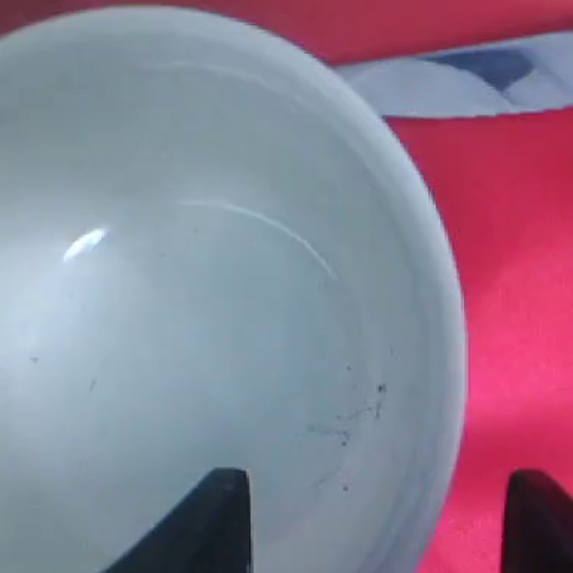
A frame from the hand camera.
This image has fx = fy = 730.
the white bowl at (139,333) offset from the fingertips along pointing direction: 5.9 centimetres
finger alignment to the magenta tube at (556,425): Not in frame
